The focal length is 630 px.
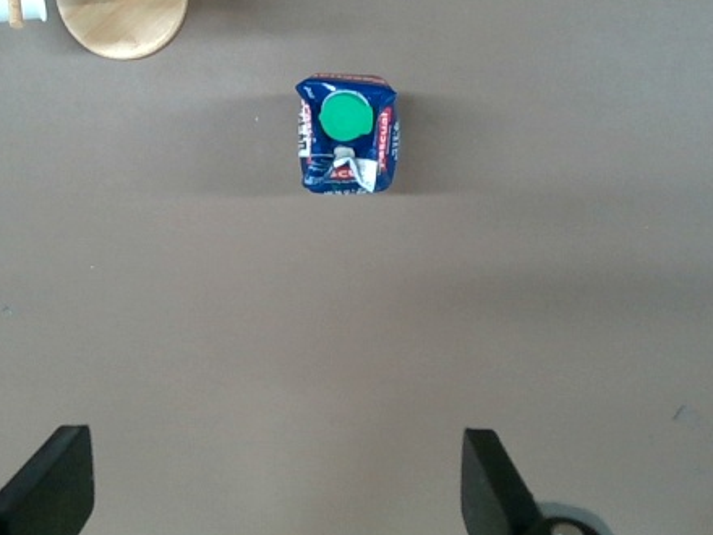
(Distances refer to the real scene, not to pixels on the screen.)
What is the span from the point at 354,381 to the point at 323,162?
1.006 ft

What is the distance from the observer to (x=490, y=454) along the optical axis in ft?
0.457

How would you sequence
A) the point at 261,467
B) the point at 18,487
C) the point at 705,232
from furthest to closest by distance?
the point at 261,467
the point at 705,232
the point at 18,487

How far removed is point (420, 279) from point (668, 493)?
0.348 metres

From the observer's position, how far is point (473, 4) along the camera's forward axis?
1.868 ft

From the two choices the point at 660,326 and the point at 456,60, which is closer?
the point at 456,60

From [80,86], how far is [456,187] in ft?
1.243

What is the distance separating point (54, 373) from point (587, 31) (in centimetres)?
63.5

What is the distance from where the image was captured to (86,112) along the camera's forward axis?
59.3 centimetres

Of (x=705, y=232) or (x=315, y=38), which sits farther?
(x=705, y=232)

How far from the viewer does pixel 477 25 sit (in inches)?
22.59

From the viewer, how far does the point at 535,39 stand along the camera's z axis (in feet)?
1.894

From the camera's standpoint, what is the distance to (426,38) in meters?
0.577

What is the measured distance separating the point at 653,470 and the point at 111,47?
27.22 inches

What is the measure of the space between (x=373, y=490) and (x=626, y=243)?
363 millimetres

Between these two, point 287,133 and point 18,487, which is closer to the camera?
point 18,487

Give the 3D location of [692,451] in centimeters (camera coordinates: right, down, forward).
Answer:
(34.4, 18.8, 67.6)

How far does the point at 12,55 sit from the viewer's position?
1.899ft

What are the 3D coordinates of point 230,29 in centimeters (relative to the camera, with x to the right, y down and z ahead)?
(-11.9, -22.5, 57.4)

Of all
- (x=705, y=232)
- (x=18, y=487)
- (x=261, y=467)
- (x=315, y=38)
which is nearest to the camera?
(x=18, y=487)

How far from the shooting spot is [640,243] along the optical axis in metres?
0.623

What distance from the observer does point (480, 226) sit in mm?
619

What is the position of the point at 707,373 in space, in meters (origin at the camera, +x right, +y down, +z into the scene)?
(0.350, 0.105, 0.655)
